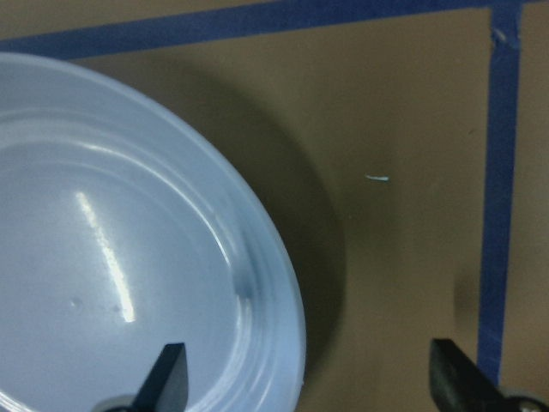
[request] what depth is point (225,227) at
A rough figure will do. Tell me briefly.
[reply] 152 mm.
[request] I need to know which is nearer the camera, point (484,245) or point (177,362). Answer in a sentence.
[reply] Point (177,362) is closer.
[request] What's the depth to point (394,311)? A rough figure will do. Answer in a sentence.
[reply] It's about 163 mm away.
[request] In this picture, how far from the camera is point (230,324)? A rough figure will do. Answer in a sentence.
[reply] Its depth is about 166 mm.
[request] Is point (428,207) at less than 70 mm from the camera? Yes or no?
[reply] No
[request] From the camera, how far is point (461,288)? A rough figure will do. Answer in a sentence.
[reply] Its depth is about 158 mm.
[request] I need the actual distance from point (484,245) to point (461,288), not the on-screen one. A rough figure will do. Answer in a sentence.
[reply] The distance is about 19 mm.
